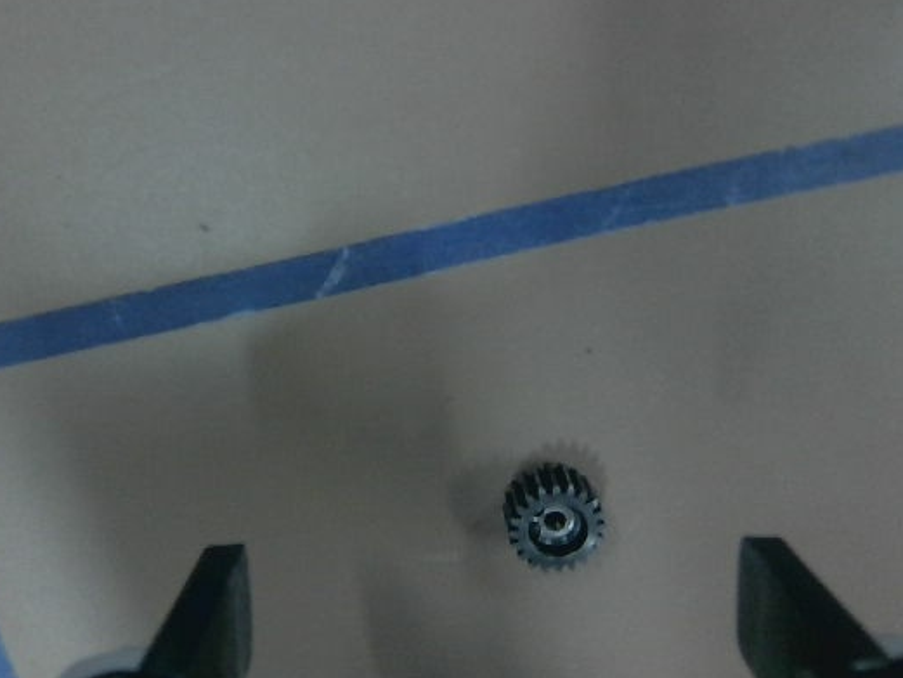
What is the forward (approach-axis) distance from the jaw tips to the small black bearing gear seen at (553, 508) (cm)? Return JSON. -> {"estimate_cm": 2.2}
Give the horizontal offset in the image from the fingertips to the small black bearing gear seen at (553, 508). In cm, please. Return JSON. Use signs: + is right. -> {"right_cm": 1.6}
